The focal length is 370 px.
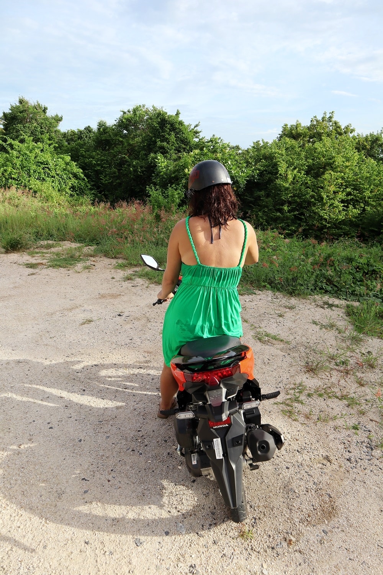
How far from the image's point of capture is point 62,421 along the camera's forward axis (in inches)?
119

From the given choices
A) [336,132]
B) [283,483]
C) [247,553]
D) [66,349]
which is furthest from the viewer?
[336,132]

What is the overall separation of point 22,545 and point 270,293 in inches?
187

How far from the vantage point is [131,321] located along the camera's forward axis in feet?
16.1

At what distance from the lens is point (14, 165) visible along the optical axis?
53.4 ft

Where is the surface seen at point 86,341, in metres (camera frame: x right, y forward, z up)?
(-1.23, 4.32, -0.64)

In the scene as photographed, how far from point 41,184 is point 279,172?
10.4 m

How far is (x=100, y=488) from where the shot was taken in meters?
2.38

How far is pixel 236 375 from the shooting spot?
6.63 feet

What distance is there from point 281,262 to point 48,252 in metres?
4.85

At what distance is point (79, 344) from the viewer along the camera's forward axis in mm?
4250

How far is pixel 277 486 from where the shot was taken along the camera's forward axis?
8.08ft

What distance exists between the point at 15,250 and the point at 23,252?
0.22 meters

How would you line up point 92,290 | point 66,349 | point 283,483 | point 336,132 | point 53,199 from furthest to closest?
point 336,132, point 53,199, point 92,290, point 66,349, point 283,483

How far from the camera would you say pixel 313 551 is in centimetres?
203

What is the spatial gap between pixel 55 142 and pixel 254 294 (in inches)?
755

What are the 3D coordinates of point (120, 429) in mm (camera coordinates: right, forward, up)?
(-572, 2955, -1142)

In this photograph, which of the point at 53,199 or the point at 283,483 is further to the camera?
the point at 53,199

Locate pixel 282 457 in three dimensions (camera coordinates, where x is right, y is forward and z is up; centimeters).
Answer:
(68, 274, -126)

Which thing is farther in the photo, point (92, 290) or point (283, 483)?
point (92, 290)

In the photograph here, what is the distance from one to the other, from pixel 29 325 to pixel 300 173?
10326 mm

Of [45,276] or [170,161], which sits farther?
[170,161]

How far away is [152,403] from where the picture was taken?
3.31 meters
